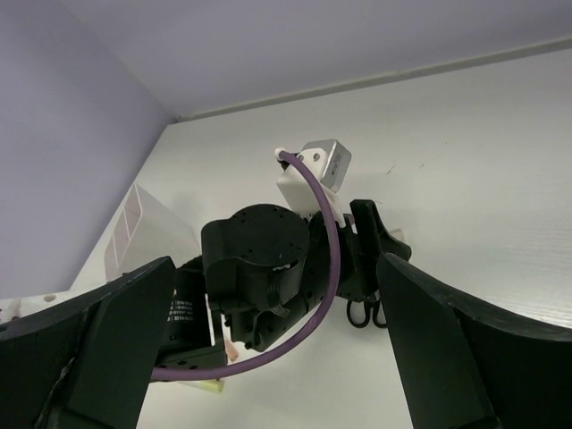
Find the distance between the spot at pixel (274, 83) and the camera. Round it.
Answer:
0.76 m.
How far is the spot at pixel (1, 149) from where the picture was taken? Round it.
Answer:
0.67 m.
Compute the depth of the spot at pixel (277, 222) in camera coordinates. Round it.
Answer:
0.24 m.
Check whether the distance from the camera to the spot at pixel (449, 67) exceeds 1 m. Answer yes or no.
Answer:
No.
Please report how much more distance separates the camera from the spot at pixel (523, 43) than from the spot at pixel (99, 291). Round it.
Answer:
0.41 m.
